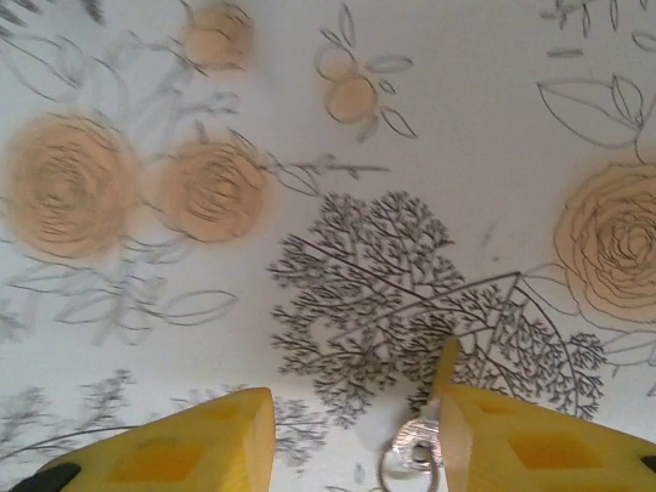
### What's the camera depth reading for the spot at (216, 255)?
Roughly 0.125 m.

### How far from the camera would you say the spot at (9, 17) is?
Roughly 0.131 m.

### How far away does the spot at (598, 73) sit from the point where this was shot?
Roughly 0.108 m.

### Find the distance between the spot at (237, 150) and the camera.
Roughly 0.123 m.

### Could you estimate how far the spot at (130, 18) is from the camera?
Roughly 0.126 m.

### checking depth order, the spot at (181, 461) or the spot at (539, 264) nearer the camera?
The spot at (181, 461).

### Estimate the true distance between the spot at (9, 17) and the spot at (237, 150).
Roughly 0.075 m.

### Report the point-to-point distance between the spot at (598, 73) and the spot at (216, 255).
Roughly 0.105 m.

